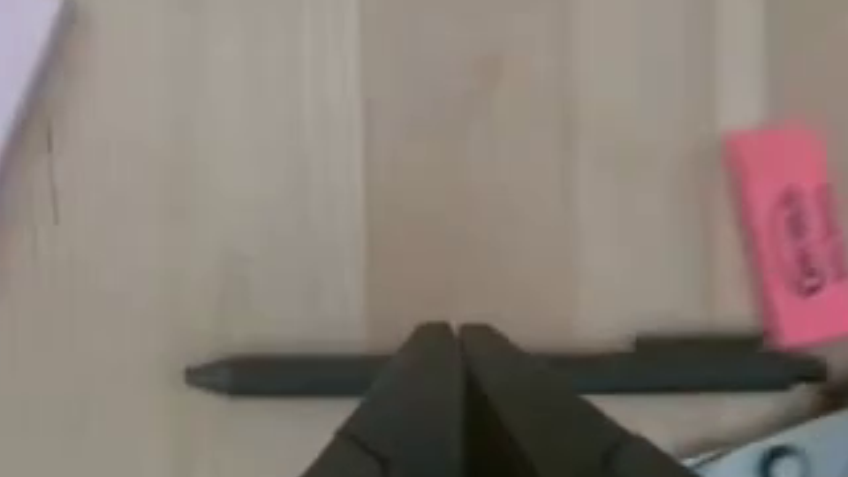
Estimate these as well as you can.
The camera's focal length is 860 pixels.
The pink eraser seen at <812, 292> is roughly 0.021 m across.
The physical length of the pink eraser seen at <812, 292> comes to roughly 0.050 m.
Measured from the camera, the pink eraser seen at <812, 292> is 0.193 m away.
